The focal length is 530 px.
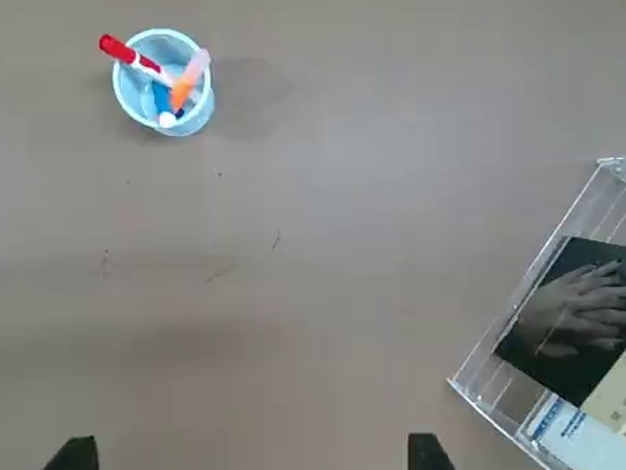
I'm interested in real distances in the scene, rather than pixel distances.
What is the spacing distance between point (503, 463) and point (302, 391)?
0.263m

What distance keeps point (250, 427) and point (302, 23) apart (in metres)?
0.465

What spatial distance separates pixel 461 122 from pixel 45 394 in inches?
22.53

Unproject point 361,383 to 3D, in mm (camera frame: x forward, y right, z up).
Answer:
(618, 57, -176)

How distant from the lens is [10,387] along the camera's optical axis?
585 millimetres

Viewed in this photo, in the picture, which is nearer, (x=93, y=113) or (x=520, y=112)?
(x=93, y=113)

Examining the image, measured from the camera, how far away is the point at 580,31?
613 mm

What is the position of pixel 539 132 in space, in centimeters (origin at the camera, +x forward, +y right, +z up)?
(61.7, 25.9, 11.7)

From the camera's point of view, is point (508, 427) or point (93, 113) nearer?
point (93, 113)

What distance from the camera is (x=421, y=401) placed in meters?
0.625

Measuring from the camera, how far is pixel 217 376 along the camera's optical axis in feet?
1.981

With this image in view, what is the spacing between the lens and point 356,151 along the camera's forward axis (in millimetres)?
601

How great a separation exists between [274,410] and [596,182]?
1.508 ft

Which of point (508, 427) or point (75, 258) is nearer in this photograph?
point (75, 258)

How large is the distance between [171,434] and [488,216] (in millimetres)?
449

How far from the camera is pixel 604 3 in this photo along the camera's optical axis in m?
0.613

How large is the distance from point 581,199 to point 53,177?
60.4 cm

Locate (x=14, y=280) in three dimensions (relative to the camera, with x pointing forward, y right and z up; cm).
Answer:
(57.9, -34.0, -5.2)

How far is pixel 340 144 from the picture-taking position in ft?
1.966

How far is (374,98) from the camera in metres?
0.599

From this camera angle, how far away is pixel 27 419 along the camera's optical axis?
589mm
